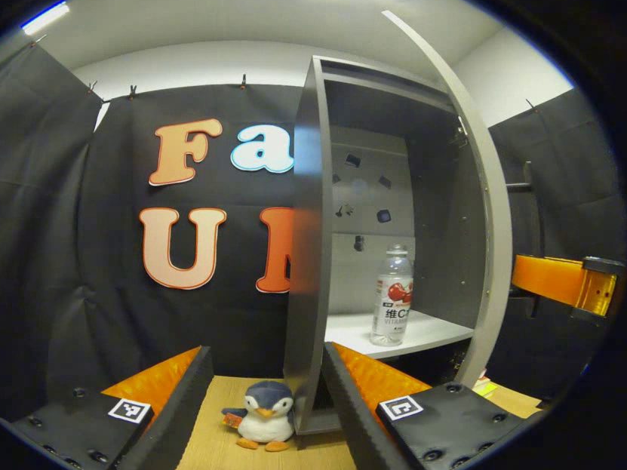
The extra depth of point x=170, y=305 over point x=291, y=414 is 314 millimetres.
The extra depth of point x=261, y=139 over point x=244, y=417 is 456 millimetres.
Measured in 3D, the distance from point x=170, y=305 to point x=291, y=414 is 576 millimetres.
